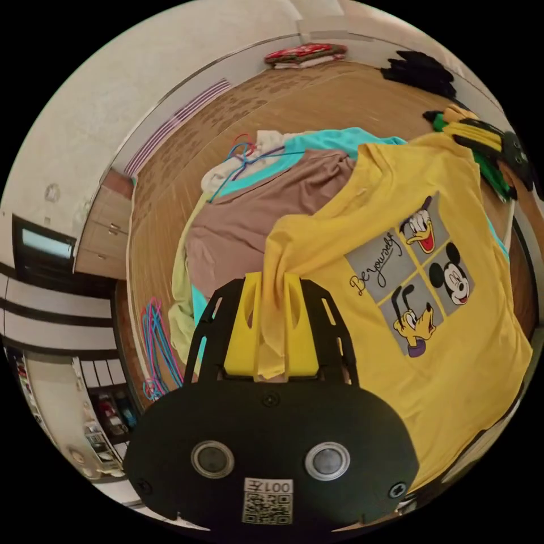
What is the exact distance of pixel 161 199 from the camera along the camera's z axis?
632mm

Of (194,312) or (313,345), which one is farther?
(194,312)

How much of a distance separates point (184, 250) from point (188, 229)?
2.40 inches

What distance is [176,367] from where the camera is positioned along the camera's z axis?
384mm

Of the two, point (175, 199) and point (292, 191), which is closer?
point (292, 191)

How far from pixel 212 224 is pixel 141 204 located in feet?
3.011

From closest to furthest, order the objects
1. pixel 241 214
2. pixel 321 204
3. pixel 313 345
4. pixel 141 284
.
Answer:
pixel 313 345, pixel 321 204, pixel 241 214, pixel 141 284

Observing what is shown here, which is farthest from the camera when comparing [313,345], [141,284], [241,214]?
[141,284]

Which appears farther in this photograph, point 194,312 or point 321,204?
point 194,312

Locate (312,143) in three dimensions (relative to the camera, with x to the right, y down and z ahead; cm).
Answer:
(9.0, -32.6, 30.6)

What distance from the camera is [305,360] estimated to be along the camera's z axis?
0.064m

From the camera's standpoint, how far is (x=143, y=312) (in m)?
0.506

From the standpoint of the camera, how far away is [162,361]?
428mm

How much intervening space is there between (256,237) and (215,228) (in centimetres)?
12.1

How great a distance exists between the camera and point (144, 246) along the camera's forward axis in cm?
60.3

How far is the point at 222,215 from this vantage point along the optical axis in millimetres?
363

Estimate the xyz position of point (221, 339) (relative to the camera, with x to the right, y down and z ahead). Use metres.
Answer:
(-0.027, 0.031, 0.072)

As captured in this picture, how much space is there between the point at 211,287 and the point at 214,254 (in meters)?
0.075

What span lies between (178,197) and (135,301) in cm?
50.7

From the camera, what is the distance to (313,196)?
294mm

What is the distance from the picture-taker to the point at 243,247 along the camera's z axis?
0.317m

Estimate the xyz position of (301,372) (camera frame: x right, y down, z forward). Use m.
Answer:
(0.011, 0.041, 0.060)

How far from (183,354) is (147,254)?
1.628 feet
